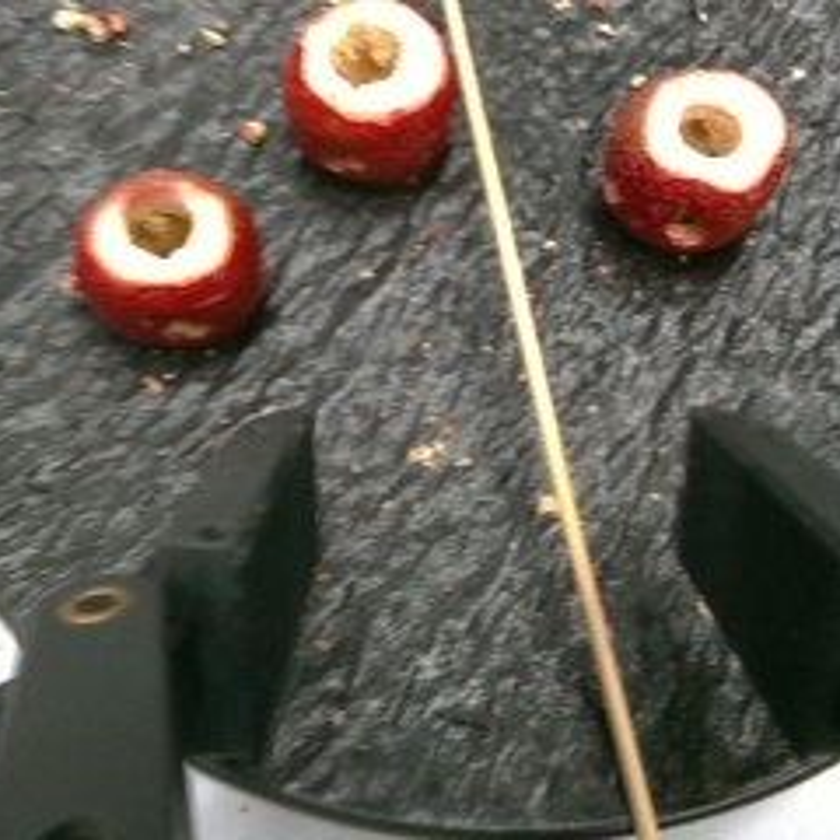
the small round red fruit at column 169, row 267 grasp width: 0.03 meters
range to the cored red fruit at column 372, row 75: 0.13 meters
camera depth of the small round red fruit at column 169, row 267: 0.12 meters
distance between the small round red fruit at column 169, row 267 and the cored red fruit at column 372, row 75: 0.05 meters
